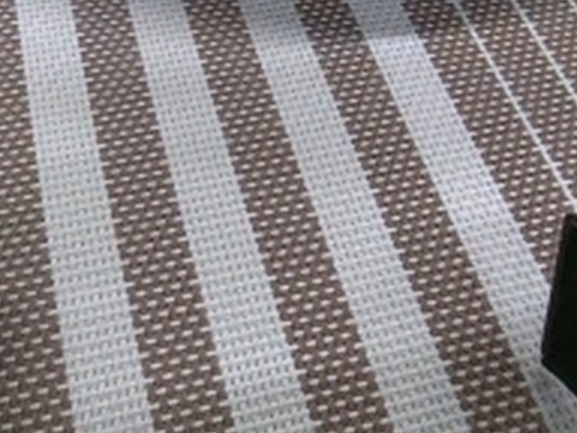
Question: What's the distance from my viewpoint to the spot at pixel (422, 184)?
[A] 4.8 inches
[B] 10.2 inches
Answer: A

Question: camera to the spot at pixel (184, 94) longer than camera to the spot at pixel (371, 395)?
[A] No
[B] Yes
Answer: B

Question: Find the depth of the spot at pixel (139, 166).
[A] 2.2 inches
[B] 9.1 inches
[C] 4.5 inches
Answer: C

Question: How far off is the spot at pixel (500, 187) from whoever took this picture?
[A] 4.8 inches
[B] 14.0 inches
[C] 8.2 inches
[D] 2.8 inches
Answer: A

Question: The spot at pixel (121, 359) or the spot at pixel (232, 148): which one is farther away from the camera?
[A] the spot at pixel (121, 359)
[B] the spot at pixel (232, 148)
Answer: B

Question: What is the true 3D distance from the spot at pixel (121, 359) to the spot at pixel (500, 187)?
[A] 2.9 inches
[B] 5.5 inches
Answer: A

Question: How far apart, point to point, are the spot at pixel (422, 184) and the spot at pixel (232, 148)?
Answer: 1.4 inches

